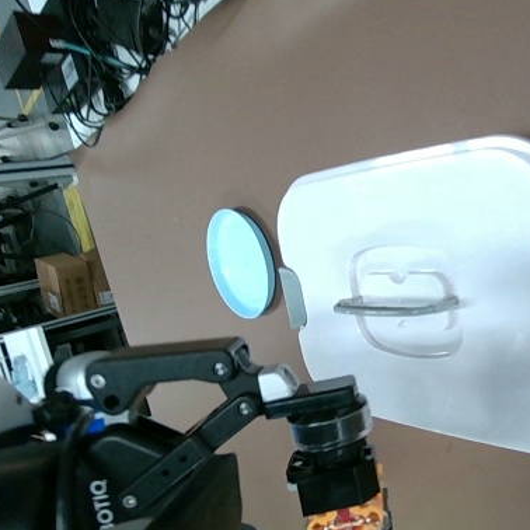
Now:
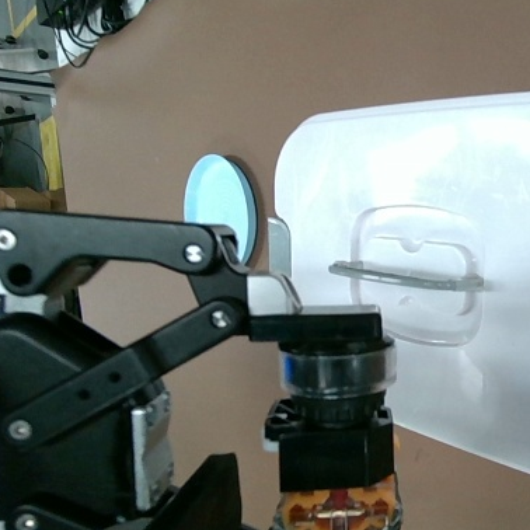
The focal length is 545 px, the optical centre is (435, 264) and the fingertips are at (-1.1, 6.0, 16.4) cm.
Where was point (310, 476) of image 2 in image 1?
[321, 503]
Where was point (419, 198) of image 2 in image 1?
[397, 238]
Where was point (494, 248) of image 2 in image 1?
[461, 272]
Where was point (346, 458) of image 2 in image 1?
[344, 487]
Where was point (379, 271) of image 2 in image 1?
[375, 305]
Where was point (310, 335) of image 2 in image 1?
[306, 409]
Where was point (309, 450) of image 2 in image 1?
[318, 487]
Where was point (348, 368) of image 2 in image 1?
[335, 428]
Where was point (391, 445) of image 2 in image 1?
[375, 473]
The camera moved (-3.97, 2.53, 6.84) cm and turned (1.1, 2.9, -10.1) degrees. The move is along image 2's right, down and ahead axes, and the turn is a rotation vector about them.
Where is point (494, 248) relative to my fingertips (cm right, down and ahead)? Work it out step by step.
Same point in image 1: (461, 272)
Lens distortion: small
Corrected for the turn = (461, 272) rotated by (-1.1, -2.9, 10.1) degrees = (431, 284)
Shift in x = 431 - 494 = -63 px
Pixels from centre = 431 - 435 = -4 px
Depth = (focal length × move right - pixels from centre × move ahead) / shift = (545 × (-3.97) - (-4) × 6.84) / (-63) = (-2163.65 - (-27.36)) / (-63) = -2136.29 / (-63) = 33.9 cm
Right of the camera = (x - centre x) × depth / focal length = (494 - 435) × 33.9 / 545 = 3.7 cm
Down from the camera = (y - centre y) × depth / focal length = (248 - 264) × 33.9 / 545 = -1.0 cm
From the fingertips = (right, down, depth) - fingertips = (3.7, -1.0, 33.9) - (-1.1, 6.0, 16.4) = (4.8, -7.0, 17.5) cm
Between the fingers? no
